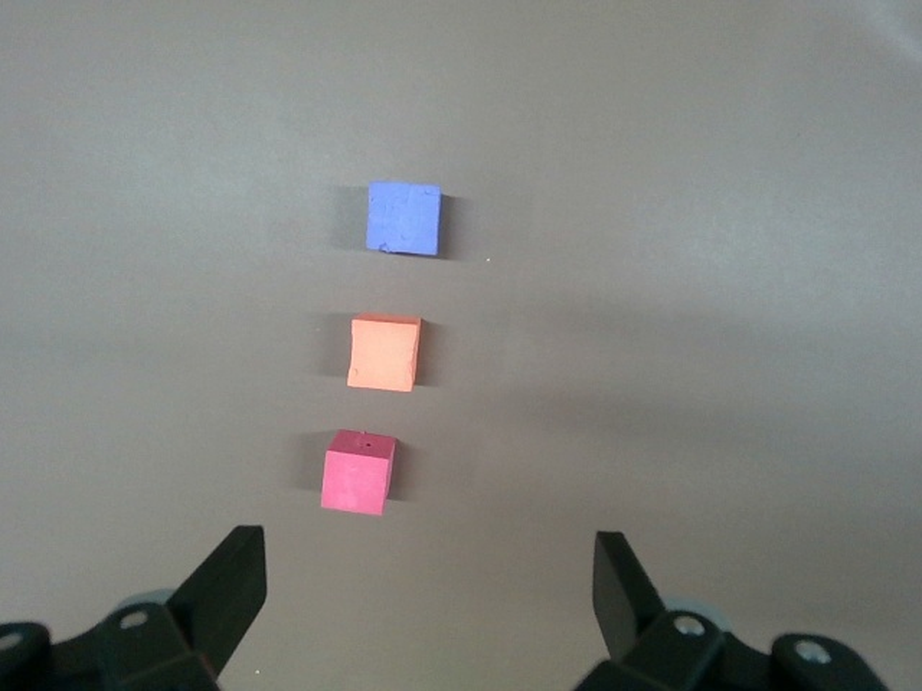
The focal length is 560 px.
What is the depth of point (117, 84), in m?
0.51
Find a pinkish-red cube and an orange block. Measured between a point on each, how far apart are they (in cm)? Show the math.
Pinkish-red cube: at (360, 457), depth ≈ 52.6 cm
Orange block: at (385, 339), depth ≈ 50.3 cm
Offset in the image plane ≈ 11.4 cm
Depth offset = 52.6 − 50.3 = 2.3 cm
Total distance = √(offset in the image plane² + depth offset²) = √(11.4² + 2.3²) = 11.6 cm
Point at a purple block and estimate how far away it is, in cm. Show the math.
Location: (401, 208)
Edges: (369, 215), (438, 220)
Span in pixels = √((438 − 369)² + (220 − 215)²) = 69 px
Real span ≈ 5.9 cm
Depth = focal length × real span / span in pixels = 560 × 5.9 / 69 = 47.9 cm
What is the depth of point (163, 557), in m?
0.60
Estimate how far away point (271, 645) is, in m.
0.63
